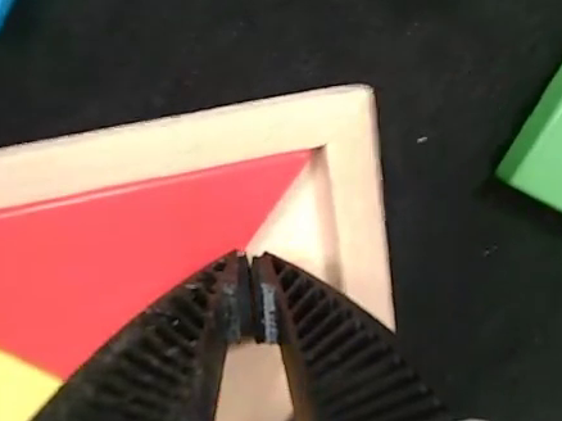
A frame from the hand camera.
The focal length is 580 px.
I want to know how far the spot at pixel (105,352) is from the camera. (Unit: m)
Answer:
0.098m
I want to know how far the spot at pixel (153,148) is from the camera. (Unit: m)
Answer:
0.114m
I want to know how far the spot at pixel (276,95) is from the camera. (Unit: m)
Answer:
0.119m
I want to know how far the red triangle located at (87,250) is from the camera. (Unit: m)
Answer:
0.119m
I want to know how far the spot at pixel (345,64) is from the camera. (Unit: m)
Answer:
0.119m
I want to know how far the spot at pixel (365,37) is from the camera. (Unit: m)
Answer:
0.117m
